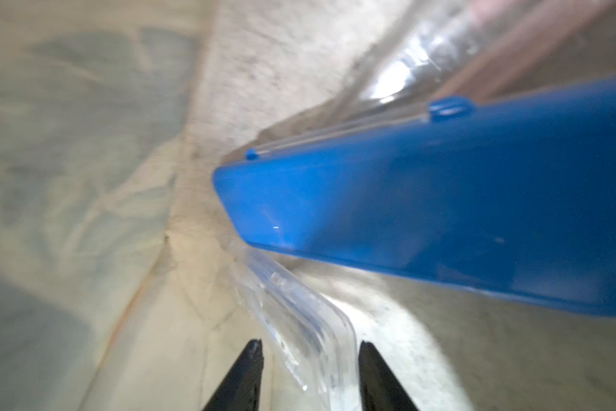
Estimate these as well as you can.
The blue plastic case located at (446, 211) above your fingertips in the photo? Yes.
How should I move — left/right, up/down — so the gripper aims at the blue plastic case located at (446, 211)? Approximately 3.5 cm to the right and 5.9 cm up.
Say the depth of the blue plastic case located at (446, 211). Estimated at 6.6 cm.
